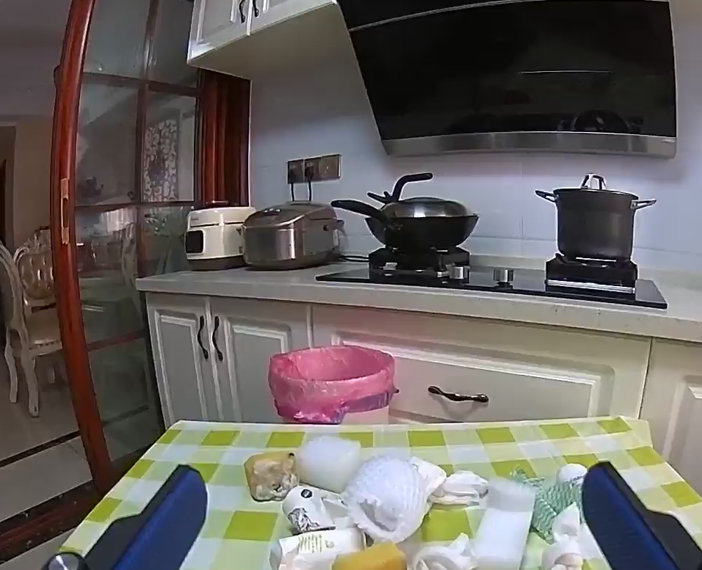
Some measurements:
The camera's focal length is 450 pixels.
[request] Given pixel column 68, row 264 and pixel column 438, row 32, return the one closer to the camera.
[reply] Pixel column 438, row 32
[request] What's the camera depth reading for pixel column 508, row 216 (millimeters)?
[reply] 1354 mm
[request] Tell me how far into the scene pixel column 555, row 126 sits, measured from the camera. Measure in millimeters.
[reply] 1115 mm
[request] Range to pixel column 403, row 253 (millimeters)?
[reply] 1172 mm
[request] What is the direct line distance between pixel column 555, row 126 and pixel column 403, row 253 (millimeters)?
[reply] 561 mm
[request] Nearer to camera: pixel column 567, row 532, or pixel column 625, row 1?
[reply] Pixel column 567, row 532
